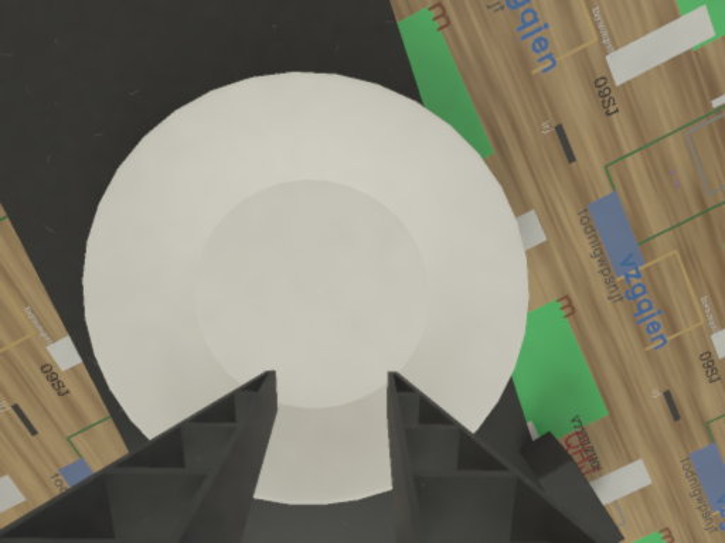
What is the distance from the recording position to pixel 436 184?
0.704 ft

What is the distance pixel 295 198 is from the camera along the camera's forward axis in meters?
0.223

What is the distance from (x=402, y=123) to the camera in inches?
8.04

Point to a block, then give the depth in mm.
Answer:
(568,485), 229 mm

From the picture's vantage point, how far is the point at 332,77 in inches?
7.74

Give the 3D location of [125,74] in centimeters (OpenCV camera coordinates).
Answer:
(-12.0, -10.0, 21.4)

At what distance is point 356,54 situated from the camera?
0.708 ft

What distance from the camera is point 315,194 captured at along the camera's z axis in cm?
22.3

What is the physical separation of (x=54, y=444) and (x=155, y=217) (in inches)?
6.08

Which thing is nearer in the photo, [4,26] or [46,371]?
[4,26]

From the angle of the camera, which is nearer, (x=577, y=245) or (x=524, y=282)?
(x=524, y=282)

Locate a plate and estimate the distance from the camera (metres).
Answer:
[306,273], 0.230 metres

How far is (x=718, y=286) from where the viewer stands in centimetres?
24.4

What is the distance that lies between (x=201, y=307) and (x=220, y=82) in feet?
0.388

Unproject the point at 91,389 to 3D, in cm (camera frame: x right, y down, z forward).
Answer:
(-15.6, 6.8, 24.4)

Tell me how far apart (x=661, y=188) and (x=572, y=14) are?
0.105m

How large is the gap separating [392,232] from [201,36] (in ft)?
0.453

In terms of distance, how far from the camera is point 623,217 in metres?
0.235

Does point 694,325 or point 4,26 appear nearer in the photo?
point 4,26
